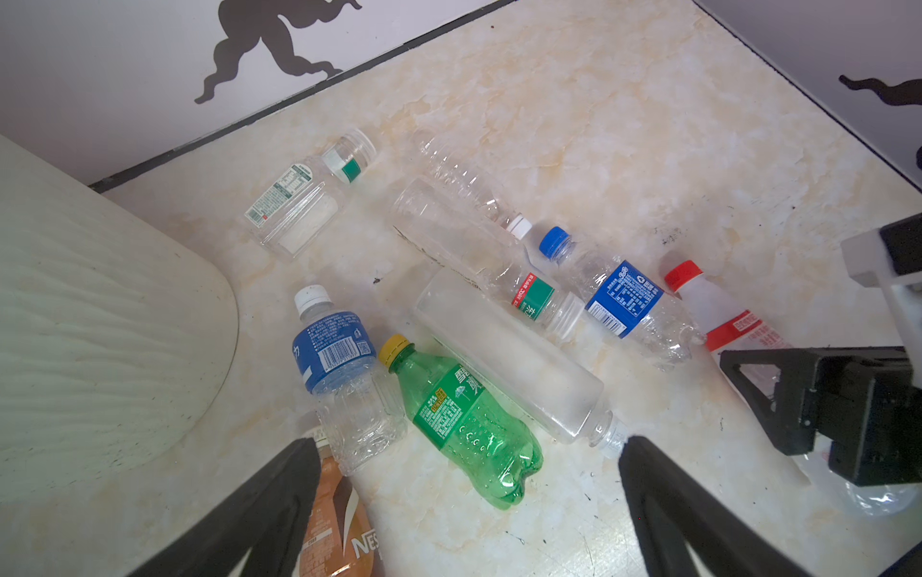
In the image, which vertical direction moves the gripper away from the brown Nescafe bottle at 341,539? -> up
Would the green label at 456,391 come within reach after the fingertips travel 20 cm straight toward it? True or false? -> true
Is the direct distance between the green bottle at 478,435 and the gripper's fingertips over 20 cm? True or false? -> false
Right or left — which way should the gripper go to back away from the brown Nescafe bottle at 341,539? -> right
